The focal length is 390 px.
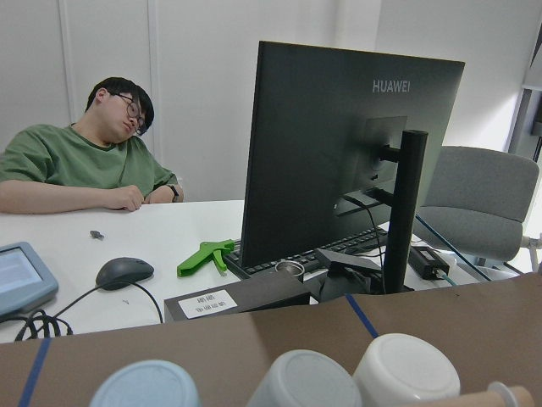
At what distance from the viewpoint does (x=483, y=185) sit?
154.0cm

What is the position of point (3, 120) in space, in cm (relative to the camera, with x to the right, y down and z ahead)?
(-137.5, -41.7, 200.1)

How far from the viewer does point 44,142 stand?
117.2 cm

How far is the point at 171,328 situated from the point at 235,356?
0.314 feet

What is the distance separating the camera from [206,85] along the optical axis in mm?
2243

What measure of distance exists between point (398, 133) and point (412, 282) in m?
0.33

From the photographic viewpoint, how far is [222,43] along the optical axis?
2192 mm

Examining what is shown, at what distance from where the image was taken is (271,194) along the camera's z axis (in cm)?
56.1

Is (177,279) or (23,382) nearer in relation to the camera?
(23,382)

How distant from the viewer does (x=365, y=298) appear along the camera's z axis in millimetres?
576

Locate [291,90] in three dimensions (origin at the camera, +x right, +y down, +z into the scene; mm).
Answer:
(26, -146, 510)

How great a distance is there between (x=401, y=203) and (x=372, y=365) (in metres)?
0.44

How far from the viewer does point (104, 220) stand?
1026mm

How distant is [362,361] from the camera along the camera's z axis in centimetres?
25.3

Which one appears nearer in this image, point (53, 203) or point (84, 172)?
point (53, 203)

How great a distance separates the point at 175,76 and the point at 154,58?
14.3cm

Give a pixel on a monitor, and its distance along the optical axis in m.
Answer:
[339, 152], 0.609 m

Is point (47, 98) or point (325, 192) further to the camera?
point (47, 98)
